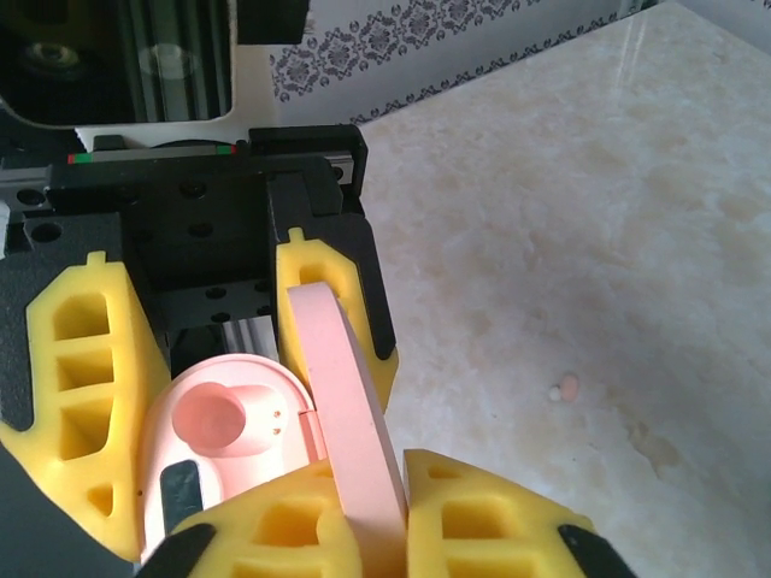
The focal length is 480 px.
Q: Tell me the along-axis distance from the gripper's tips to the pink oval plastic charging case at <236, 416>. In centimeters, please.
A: The pink oval plastic charging case at <236, 416> is 1.5cm ahead.
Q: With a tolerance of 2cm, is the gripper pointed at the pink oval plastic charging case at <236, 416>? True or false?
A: false
